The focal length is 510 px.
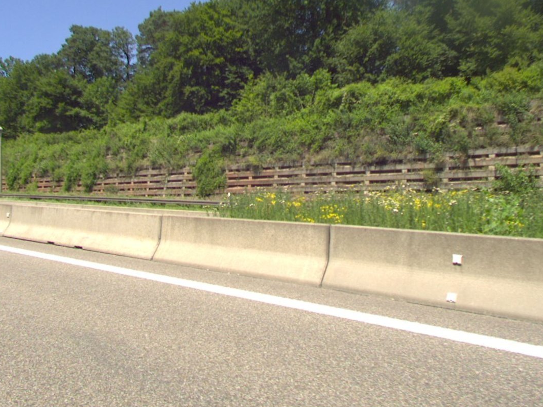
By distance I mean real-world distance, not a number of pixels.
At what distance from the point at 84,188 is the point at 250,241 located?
155ft

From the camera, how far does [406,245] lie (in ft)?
20.6

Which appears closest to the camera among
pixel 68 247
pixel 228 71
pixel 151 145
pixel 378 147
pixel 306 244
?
pixel 306 244

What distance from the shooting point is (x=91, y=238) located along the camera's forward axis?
10.4 meters

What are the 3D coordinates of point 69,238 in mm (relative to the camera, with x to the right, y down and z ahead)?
(-4353, 739, 10788)

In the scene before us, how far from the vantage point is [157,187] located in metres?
44.2

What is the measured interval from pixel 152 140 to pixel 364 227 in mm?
41560

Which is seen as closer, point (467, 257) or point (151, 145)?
point (467, 257)

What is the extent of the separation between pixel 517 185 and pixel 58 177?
45314 mm

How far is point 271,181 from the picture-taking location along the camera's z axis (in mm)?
36455

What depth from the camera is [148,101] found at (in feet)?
236

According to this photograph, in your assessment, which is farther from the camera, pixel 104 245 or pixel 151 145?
pixel 151 145

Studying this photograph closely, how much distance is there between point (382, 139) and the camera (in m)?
32.0

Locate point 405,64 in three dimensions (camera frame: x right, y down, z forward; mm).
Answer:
(13231, -13463, 50648)

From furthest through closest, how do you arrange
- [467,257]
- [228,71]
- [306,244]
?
[228,71] > [306,244] > [467,257]

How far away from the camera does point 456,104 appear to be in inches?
1150

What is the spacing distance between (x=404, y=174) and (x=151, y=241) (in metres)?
23.6

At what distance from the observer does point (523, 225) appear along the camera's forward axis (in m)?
6.07

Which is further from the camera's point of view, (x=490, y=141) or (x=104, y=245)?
(x=490, y=141)

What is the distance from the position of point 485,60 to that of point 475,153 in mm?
22631

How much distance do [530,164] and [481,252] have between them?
77.6ft

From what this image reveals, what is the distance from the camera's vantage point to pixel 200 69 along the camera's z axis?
67060 mm

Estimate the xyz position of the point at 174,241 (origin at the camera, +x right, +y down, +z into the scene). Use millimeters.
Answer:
(-1698, 644, 8813)
